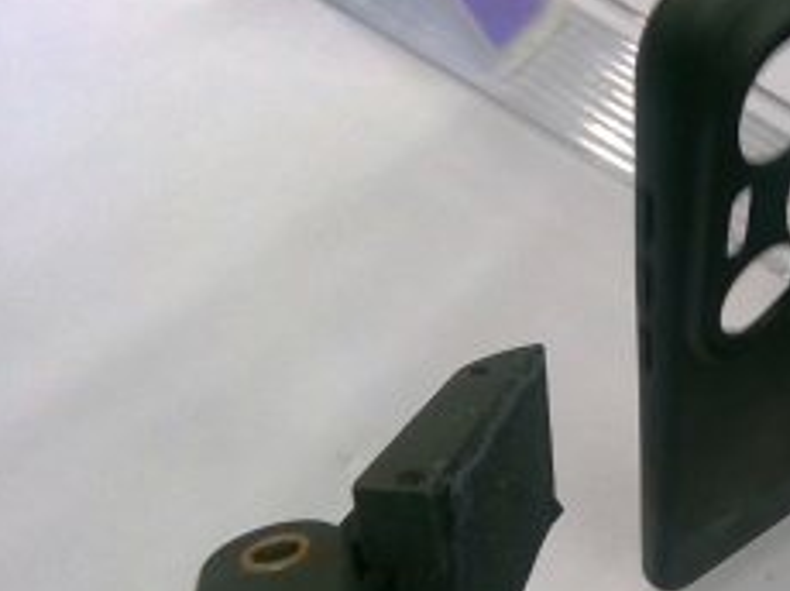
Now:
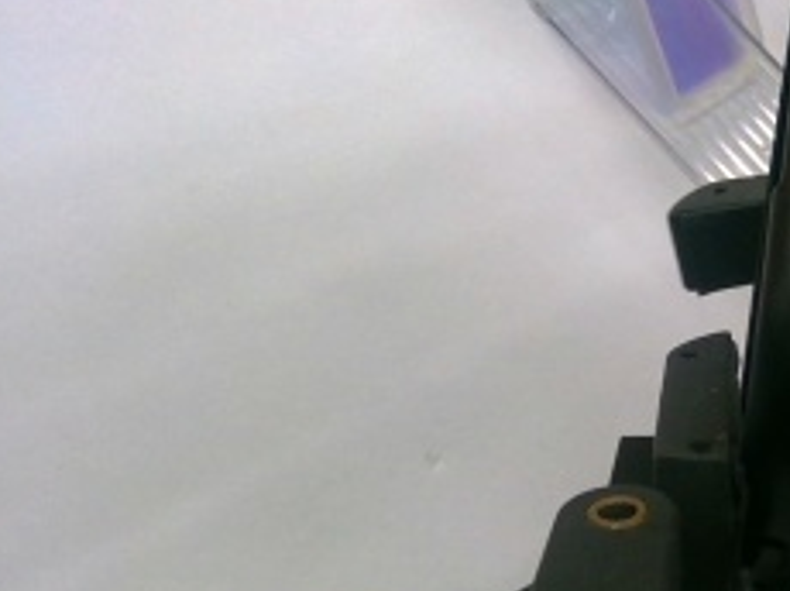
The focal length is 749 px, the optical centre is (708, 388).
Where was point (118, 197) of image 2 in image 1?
out of view
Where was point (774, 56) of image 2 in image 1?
out of view
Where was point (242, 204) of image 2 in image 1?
[51, 257]
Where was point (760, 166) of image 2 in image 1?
[599, 100]
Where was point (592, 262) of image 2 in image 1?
[456, 230]
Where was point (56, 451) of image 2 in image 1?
out of view
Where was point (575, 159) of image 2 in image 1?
[408, 135]
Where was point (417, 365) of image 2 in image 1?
[300, 373]
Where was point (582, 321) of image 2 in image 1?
[463, 288]
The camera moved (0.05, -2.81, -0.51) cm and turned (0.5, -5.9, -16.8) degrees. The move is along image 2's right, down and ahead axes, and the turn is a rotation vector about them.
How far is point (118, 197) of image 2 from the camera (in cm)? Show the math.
In image 1: out of view, so can't triangulate
Depth ≈ 23.2 cm
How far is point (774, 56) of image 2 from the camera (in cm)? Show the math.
In image 1: out of view, so can't triangulate
Depth ≈ 38.1 cm
